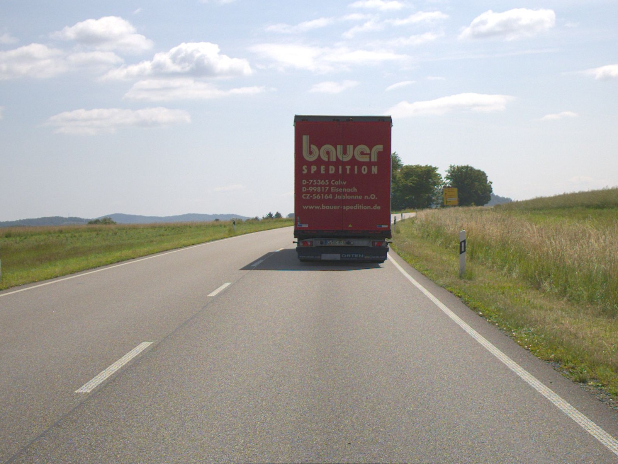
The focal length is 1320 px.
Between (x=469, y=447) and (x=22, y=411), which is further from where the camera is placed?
(x=22, y=411)

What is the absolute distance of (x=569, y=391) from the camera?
11212 millimetres

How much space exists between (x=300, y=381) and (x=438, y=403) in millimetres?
1732

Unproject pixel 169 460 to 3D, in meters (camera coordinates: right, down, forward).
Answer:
(-0.84, 1.38, 8.04)

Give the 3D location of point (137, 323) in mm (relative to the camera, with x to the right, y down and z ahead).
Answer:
(-2251, 1194, 17411)

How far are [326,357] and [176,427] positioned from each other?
4.46 m

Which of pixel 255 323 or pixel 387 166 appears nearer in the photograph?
pixel 255 323

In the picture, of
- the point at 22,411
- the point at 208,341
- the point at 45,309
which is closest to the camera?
the point at 22,411

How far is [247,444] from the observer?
336 inches

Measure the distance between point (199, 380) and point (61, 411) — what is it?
1977 millimetres

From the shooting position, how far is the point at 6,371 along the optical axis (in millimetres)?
12433

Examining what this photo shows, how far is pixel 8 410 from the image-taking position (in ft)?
32.9

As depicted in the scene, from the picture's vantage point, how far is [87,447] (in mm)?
8449

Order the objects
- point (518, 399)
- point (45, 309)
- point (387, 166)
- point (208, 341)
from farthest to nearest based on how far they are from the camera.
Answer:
point (387, 166), point (45, 309), point (208, 341), point (518, 399)

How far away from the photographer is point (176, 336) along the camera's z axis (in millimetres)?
15576

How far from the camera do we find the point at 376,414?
9895mm

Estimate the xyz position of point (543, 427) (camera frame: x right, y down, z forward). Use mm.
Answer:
(1676, 1382, 9437)

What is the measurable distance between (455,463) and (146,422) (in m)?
2.46

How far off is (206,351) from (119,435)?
5.19 m

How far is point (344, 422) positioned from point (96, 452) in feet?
6.54

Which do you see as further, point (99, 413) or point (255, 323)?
point (255, 323)

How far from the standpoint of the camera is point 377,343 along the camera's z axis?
15038 mm

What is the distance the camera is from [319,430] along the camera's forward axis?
30.0ft
